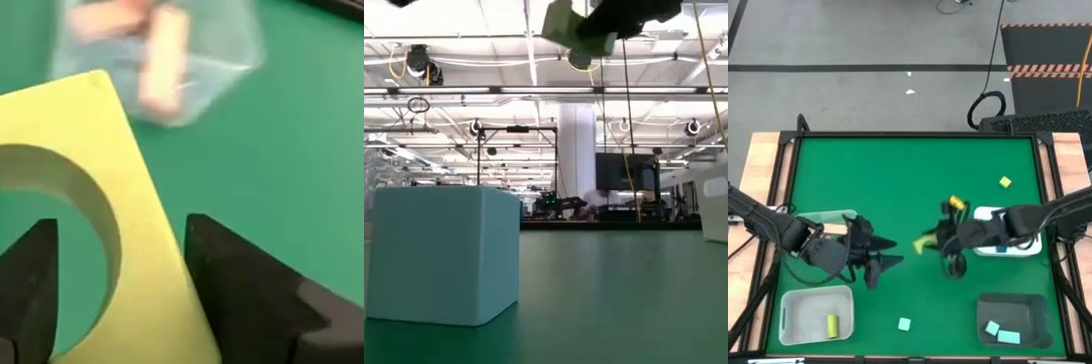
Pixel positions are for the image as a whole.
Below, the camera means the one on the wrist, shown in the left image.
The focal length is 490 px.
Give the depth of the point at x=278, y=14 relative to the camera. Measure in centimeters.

54.3 centimeters

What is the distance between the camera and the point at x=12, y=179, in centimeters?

10.6 centimeters

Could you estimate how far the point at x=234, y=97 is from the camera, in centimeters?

44.5 centimeters

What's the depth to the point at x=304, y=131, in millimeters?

463 millimeters

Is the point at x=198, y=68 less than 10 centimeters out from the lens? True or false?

False

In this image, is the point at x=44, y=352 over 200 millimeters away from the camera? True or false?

False

